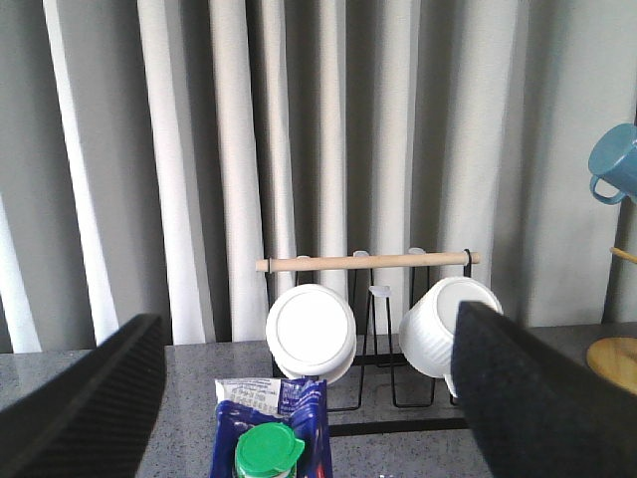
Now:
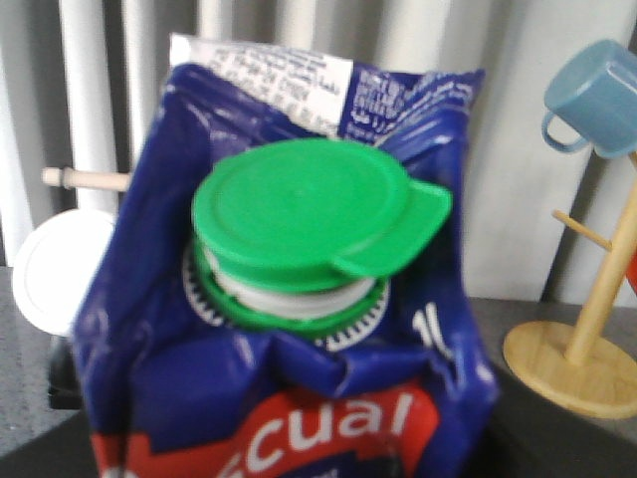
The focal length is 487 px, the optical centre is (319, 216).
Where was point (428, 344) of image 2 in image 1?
out of view
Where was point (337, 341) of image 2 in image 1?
out of view
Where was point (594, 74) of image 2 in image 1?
[625, 149]
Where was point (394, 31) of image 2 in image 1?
[466, 133]
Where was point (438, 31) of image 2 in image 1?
[500, 130]
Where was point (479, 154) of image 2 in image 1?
[535, 212]
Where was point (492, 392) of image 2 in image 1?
out of view
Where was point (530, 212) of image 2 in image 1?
[582, 251]
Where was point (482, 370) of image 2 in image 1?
out of view
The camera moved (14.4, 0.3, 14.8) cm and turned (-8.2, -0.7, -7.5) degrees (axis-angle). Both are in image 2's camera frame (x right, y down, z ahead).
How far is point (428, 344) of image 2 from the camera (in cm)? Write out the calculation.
Match in image 1: out of view, so can't triangulate
Depth ~ 6.7 cm
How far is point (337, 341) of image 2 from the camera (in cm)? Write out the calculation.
Match in image 1: out of view, so can't triangulate
Depth ~ 6.7 cm
